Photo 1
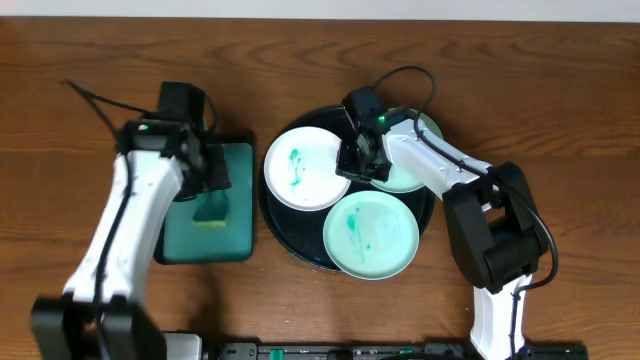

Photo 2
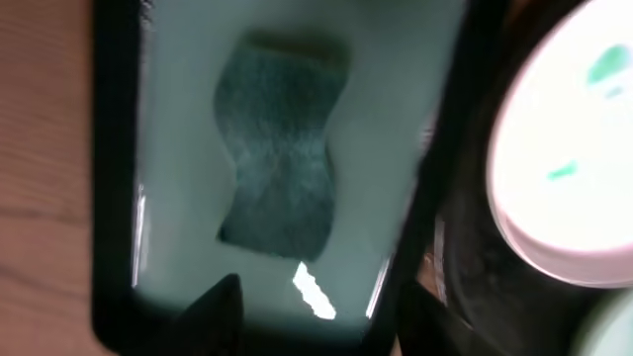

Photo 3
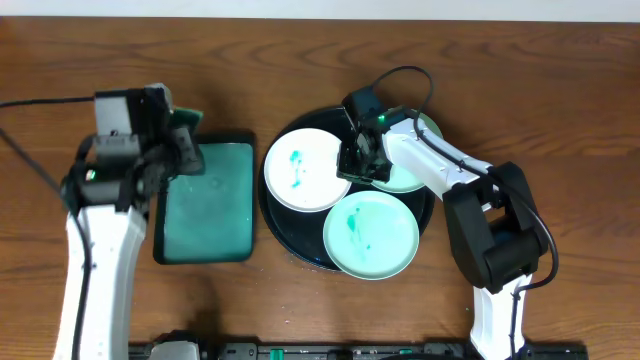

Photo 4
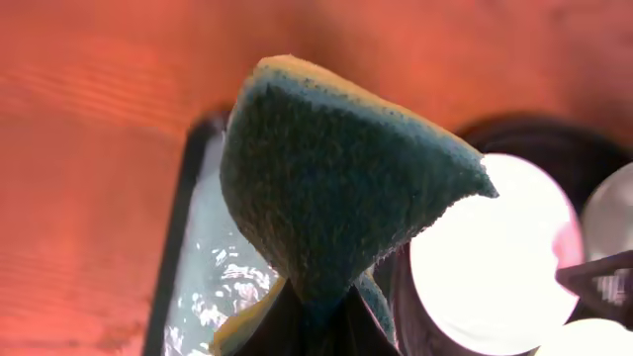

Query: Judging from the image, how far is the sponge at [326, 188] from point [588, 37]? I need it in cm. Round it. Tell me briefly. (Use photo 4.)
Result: Estimated: 50 cm.
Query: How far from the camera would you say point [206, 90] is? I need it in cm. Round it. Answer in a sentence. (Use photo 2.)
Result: I'd say 19 cm.
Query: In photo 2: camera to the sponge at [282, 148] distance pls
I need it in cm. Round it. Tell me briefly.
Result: Maybe 18 cm.
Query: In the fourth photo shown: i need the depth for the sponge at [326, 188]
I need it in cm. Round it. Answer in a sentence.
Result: It's 7 cm away.
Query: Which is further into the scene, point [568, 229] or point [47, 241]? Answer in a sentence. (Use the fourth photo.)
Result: Point [568, 229] is further away.
